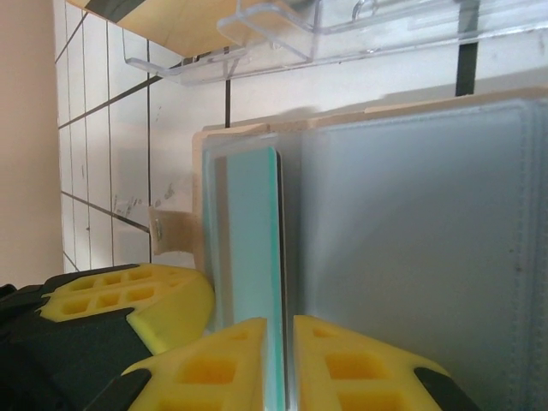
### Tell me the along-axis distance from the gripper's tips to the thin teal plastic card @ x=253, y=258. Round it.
3 cm

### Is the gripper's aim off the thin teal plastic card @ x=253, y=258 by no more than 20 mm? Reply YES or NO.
YES

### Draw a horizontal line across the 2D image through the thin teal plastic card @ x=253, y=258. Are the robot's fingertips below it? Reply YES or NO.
YES

